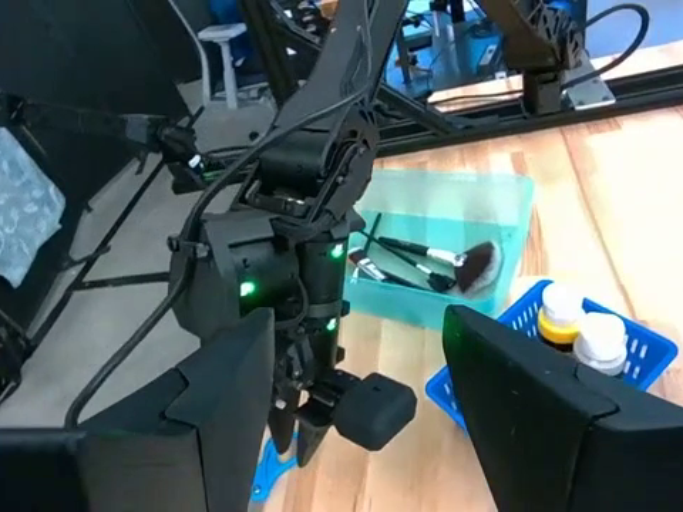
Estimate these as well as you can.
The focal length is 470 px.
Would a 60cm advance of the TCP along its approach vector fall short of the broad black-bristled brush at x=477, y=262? no
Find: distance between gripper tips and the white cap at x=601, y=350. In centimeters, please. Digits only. 27.1
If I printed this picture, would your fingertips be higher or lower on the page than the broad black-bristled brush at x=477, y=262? lower
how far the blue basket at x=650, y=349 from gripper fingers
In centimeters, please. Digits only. 33.7
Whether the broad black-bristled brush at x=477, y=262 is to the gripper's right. yes
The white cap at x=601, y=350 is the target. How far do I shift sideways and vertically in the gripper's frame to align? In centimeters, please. right 17.5; down 11.5
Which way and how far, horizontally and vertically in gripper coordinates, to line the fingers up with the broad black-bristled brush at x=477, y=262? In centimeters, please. right 15.7; down 13.4
